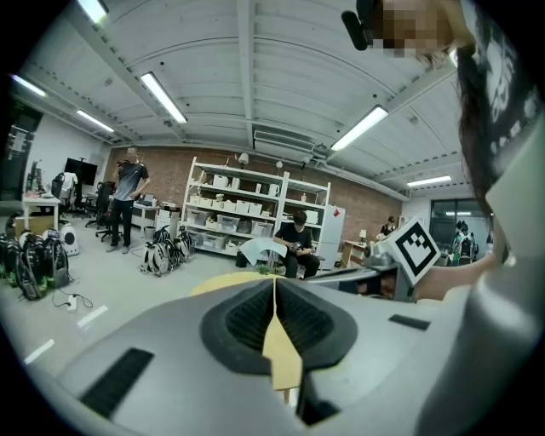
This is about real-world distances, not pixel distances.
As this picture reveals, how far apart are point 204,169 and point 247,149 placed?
1.125 metres

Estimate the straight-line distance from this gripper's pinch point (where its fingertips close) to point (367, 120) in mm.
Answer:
2058

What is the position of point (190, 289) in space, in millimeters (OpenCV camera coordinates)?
(-1032, 897, 1302)

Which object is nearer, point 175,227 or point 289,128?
point 289,128

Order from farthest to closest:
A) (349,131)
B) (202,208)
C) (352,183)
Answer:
(352,183), (202,208), (349,131)

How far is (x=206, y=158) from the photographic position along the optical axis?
2.935 meters

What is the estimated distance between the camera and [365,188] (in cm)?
345.6

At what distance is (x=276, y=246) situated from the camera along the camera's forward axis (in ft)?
5.580

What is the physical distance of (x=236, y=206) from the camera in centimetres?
240.0

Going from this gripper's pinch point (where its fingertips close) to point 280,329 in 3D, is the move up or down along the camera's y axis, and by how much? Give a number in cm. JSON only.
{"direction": "down", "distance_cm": 29.4}

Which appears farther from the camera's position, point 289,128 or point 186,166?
point 186,166

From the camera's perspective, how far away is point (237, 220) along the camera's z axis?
2358 mm

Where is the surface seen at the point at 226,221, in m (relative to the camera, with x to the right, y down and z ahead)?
(-0.890, 0.098, 2.307)

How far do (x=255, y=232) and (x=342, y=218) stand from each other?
6.439 ft

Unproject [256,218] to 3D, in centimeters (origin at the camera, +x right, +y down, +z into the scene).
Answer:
(-37.9, 4.0, 280.3)

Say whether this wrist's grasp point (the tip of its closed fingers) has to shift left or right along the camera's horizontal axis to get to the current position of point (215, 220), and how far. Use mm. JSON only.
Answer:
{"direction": "left", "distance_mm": 1203}

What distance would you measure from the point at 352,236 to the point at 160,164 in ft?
19.016

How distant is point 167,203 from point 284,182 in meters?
2.680

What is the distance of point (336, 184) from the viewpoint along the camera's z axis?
3.322 metres

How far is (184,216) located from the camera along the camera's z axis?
2.327m

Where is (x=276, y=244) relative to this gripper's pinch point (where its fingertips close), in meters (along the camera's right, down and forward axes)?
(0.024, 0.339, 1.650)

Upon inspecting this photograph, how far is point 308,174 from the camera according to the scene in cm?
321.3

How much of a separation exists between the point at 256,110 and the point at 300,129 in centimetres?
90.8

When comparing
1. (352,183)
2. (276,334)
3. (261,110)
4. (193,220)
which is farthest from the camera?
(352,183)

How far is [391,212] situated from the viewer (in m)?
3.612

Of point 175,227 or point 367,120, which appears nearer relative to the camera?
point 367,120

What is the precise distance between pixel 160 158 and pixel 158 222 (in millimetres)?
1908
